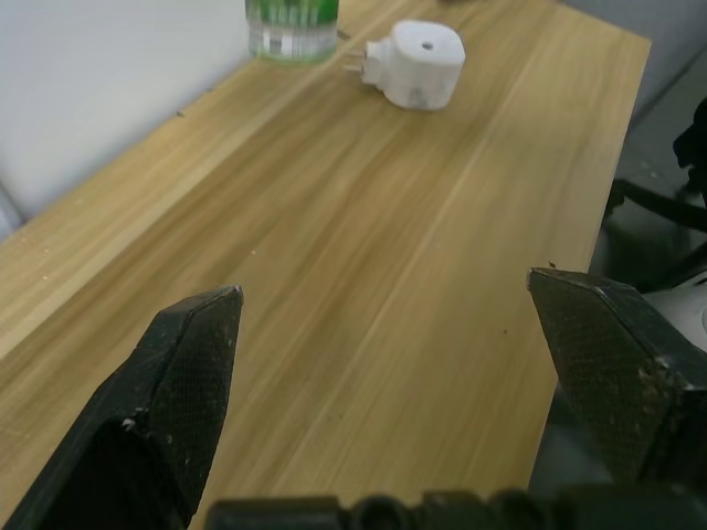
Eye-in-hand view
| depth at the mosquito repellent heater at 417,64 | 33.0 cm. |
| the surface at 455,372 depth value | 24.5 cm. |
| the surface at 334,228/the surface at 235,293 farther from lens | The surface at 334,228. |
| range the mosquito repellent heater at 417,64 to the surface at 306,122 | 9.5 cm. |
